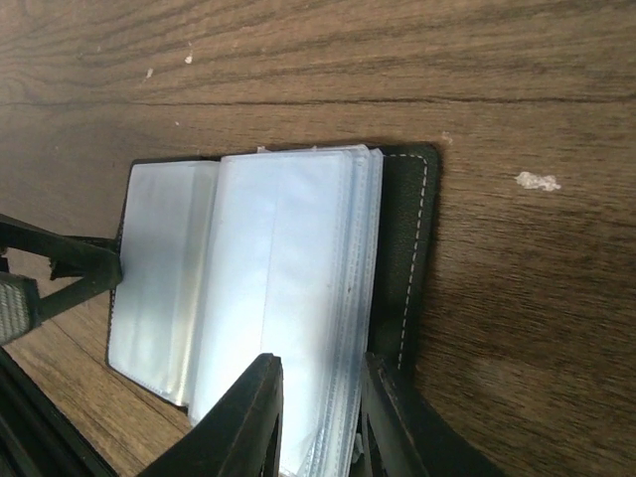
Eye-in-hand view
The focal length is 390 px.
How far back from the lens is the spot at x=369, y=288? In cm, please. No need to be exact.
I'd estimate 11 centimetres.
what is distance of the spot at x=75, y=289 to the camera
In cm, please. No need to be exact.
That's 17 centimetres.
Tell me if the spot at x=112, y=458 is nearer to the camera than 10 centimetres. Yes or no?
No.
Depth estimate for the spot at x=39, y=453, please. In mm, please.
Close to 241 millimetres.
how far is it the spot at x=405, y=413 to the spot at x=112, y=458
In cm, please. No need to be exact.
They're about 19 centimetres apart.
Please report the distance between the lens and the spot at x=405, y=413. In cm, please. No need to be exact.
Somewhere near 6 centimetres.
